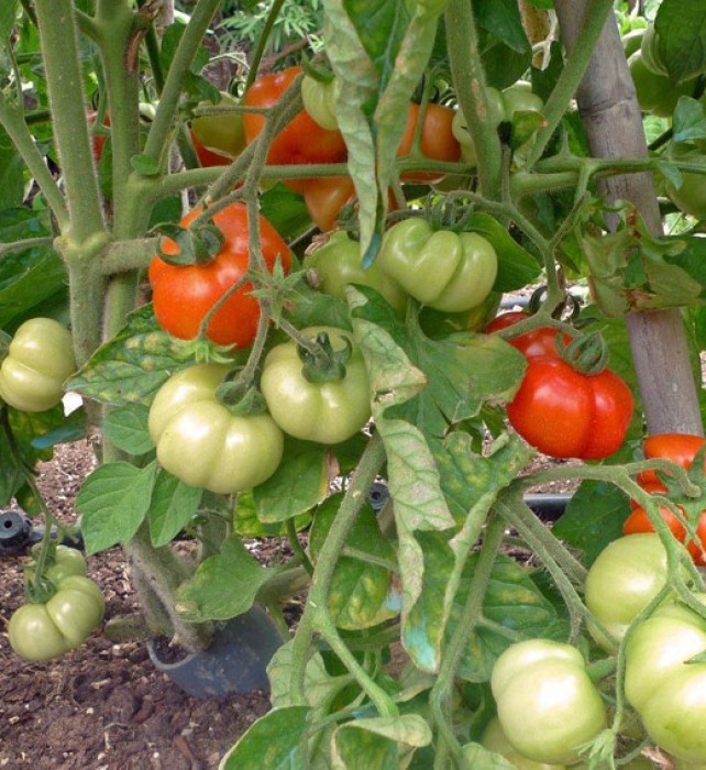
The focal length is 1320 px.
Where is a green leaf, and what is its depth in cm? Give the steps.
Position in the image: (357, 569)
Opposite edges: (338, 494), (371, 626)
Size in pixels = sqrt((371 - 338)^2 + (626 - 494)^2) = 136 px
Physical size ≈ 7.2 cm
Depth = focal length * physical size / size in pixels = 1320 * 7.2 / 136 = 69.9 cm
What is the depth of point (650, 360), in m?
0.753
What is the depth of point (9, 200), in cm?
101.2
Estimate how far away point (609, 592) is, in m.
0.623
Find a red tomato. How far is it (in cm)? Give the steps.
Position in the image: (213, 282)
Opposite edges: (172, 333), (265, 219)
Size in pixels = sqrt((265 - 172)^2 + (333 - 219)^2) = 147 px
Physical size ≈ 7.4 cm
Depth = focal length * physical size / size in pixels = 1320 * 7.4 / 147 = 66.4 cm
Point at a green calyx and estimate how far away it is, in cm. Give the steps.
Position in the image: (190, 243)
Opposite edges: (158, 243), (222, 244)
Size in pixels = sqrt((222 - 158)^2 + (244 - 243)^2) = 64 px
Physical size ≈ 3.2 cm
Depth = focal length * physical size / size in pixels = 1320 * 3.2 / 64 = 66.0 cm
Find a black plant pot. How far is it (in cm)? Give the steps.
Position in the image: (227, 658)
Opposite edges: (174, 682), (280, 635)
Size in pixels = sqrt((280 - 174)^2 + (682 - 635)^2) = 116 px
Physical size ≈ 9.7 cm
Depth = focal length * physical size / size in pixels = 1320 * 9.7 / 116 = 110.4 cm
